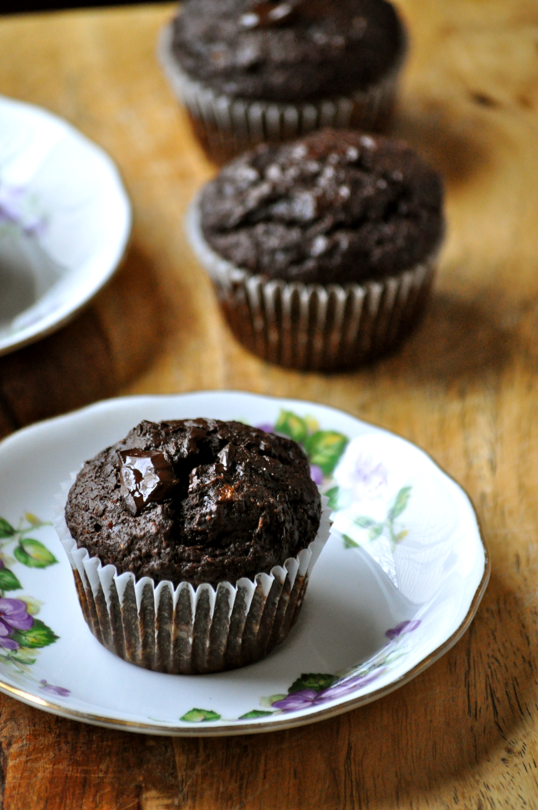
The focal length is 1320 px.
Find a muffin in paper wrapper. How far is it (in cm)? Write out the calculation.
Pixel: (190, 610)
Edges: (81, 605), (297, 612)
Size in pixels = √((297 − 81)² + (612 − 605)²) = 216 px
Actual size ≈ 5.6 cm
Depth = focal length × actual size ÷ size in pixels = 1320 × 5.6 ÷ 216 = 34.2 cm
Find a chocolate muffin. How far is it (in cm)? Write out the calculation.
Pixel: (193, 543)
Edges: (83, 613), (307, 470)
Size in pixels = √((307 − 83)² + (613 − 470)²) = 266 px
Actual size ≈ 6.8 cm
Depth = focal length × actual size ÷ size in pixels = 1320 × 6.8 ÷ 266 = 33.7 cm
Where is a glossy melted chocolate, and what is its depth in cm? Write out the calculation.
Pixel: (145, 478)
Edges: (138, 513), (148, 450)
Size in pixels = √((148 − 138)² + (513 − 450)²) = 64 px
Actual size ≈ 1.6 cm
Depth = focal length × actual size ÷ size in pixels = 1320 × 1.6 ÷ 64 = 33.0 cm
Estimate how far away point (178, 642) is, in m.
0.341
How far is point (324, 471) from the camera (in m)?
0.397
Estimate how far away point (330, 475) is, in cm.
39.5
